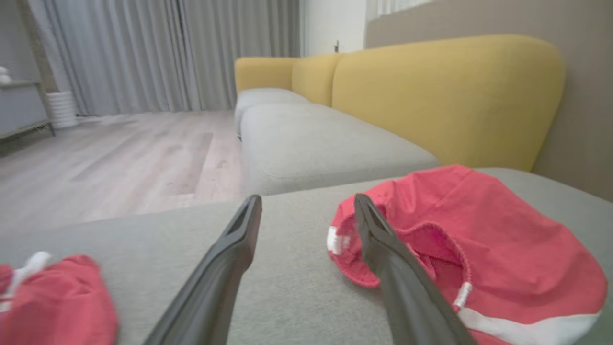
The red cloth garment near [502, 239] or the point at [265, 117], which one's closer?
red cloth garment near [502, 239]
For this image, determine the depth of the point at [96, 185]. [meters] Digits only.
1.225
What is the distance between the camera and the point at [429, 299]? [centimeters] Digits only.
6.2
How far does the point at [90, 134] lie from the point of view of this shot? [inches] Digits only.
83.2
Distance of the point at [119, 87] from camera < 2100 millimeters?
No.
